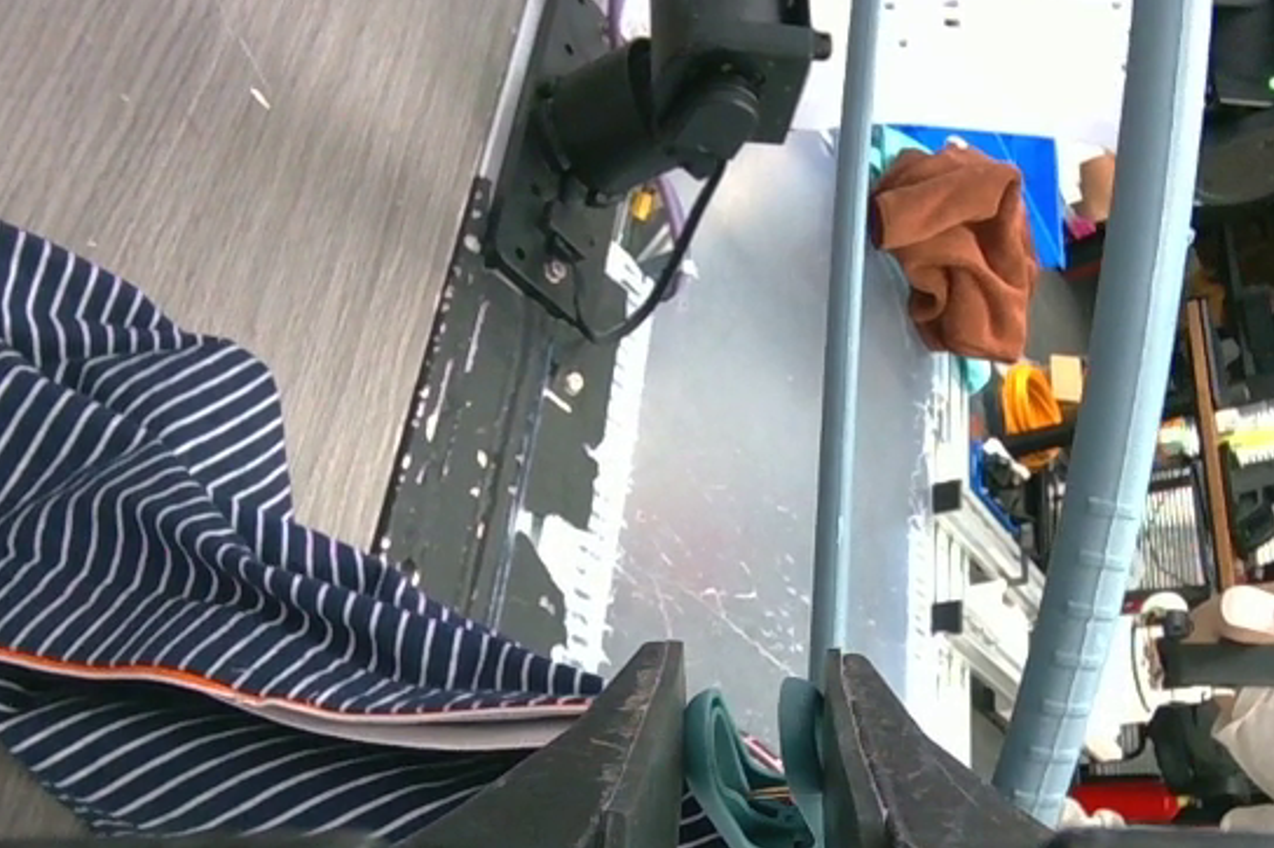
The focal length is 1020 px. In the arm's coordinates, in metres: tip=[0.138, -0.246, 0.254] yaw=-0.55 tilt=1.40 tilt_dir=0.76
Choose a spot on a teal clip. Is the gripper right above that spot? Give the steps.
Teal clip: pixel (745, 790)
Spot straight below the gripper: (73, 790)
Error right in the image: about -0.003 m
Error up in the image: about -0.018 m
Image right, in the arm's axes = (cos(yaw), sin(yaw)) = (cos(-0.55), sin(-0.55)) = (0.853, -0.523)
Image up, in the arm's axes = (-sin(yaw), cos(yaw)) = (0.523, 0.853)
Move = error right * image right + error up * image up = -0.003 * (0.853, -0.523) + (-0.018) * (0.523, 0.853) = (-0.012, -0.014) m
Target = tip + move = (0.138, -0.246) + (-0.012, -0.014) = (0.126, -0.260) m
Distance to move = sqrt((-0.012)^2 + (-0.014)^2) = 0.018 m
Lined up (within 0.02 m)? 0.018 < 0.02, so yes
